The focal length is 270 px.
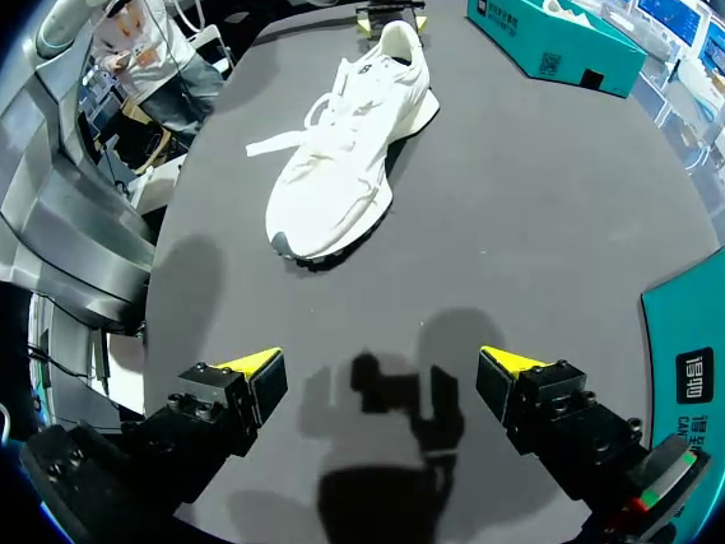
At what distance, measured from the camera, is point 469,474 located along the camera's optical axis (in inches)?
6.69

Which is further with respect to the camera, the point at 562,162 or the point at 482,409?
the point at 562,162

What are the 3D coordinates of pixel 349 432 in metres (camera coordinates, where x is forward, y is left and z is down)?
(0.202, 0.013, 0.137)

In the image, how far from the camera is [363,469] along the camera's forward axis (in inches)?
7.40

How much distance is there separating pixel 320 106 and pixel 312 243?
253 millimetres

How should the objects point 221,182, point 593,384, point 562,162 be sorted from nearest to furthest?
point 593,384 → point 562,162 → point 221,182

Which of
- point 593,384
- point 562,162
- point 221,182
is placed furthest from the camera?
point 221,182

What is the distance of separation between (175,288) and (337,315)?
218 millimetres

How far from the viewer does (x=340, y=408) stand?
0.210 m

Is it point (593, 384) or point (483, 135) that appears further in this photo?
point (483, 135)

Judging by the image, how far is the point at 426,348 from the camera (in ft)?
0.709

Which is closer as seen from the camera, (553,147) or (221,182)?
(553,147)

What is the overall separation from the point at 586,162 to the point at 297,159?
36.1 centimetres

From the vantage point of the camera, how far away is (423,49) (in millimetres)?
376

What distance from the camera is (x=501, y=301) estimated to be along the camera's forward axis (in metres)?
0.216

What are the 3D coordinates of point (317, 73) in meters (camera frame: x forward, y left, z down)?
(0.386, 0.088, -0.355)

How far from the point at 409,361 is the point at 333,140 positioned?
0.204 m

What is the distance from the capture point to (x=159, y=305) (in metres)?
0.277

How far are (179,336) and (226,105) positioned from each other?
43.0 cm

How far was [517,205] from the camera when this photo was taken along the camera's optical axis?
243 mm

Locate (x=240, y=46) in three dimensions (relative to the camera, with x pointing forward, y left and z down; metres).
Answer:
(1.296, 0.940, -1.610)

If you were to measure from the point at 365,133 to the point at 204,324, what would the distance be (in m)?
0.257

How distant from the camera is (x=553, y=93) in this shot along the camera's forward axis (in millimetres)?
296
